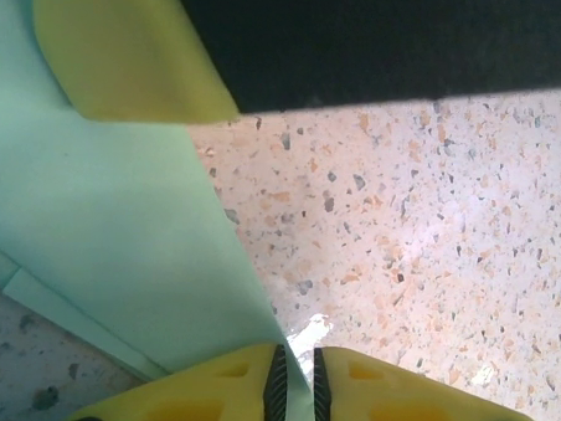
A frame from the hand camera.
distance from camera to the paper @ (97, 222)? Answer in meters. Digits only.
0.079
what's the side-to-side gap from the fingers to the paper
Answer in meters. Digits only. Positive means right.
-0.033
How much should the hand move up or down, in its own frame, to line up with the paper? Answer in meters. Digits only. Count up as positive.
0.032
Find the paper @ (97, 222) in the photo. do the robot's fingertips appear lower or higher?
lower
